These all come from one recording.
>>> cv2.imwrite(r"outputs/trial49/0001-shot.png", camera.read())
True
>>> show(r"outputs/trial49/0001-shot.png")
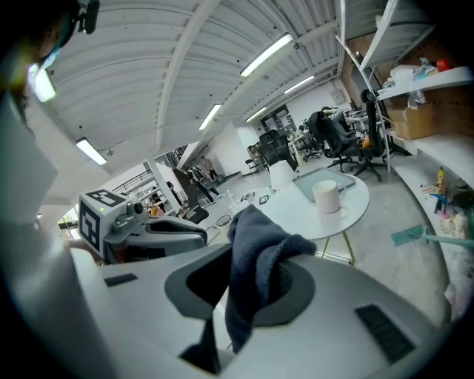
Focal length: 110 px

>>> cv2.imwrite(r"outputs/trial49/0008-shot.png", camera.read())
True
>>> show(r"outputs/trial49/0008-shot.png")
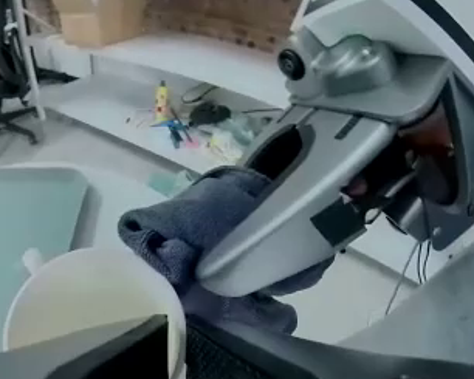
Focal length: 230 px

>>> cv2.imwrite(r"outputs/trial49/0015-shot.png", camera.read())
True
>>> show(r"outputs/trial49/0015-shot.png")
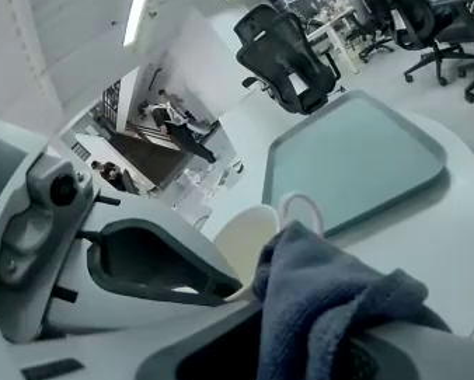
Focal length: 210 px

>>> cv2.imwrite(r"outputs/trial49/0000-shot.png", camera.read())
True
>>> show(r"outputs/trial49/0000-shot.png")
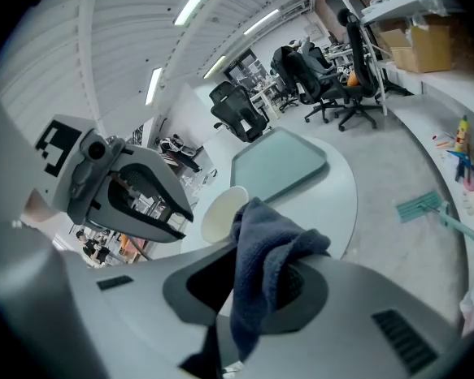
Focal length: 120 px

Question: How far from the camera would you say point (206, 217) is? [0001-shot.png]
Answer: around 1.72 meters

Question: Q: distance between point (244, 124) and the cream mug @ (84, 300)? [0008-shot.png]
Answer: around 1.28 meters

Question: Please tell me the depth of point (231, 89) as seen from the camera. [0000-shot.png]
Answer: around 1.15 meters

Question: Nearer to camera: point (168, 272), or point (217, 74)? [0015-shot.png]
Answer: point (168, 272)

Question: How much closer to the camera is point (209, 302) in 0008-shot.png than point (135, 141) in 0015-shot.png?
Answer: 5.24 meters

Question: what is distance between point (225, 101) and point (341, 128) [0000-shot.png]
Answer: around 1.35 meters

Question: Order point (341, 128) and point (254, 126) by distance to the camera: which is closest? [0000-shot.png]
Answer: point (341, 128)

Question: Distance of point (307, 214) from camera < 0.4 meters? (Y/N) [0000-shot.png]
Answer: Y

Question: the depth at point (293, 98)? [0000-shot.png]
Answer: around 2.46 meters

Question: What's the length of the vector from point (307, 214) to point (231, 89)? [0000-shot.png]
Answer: around 1.54 meters

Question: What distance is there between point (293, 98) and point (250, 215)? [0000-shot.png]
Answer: around 3.61 meters

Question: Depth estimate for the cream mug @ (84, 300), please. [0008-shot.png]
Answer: around 0.10 meters

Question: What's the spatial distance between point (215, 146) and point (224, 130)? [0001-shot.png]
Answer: around 0.84 meters

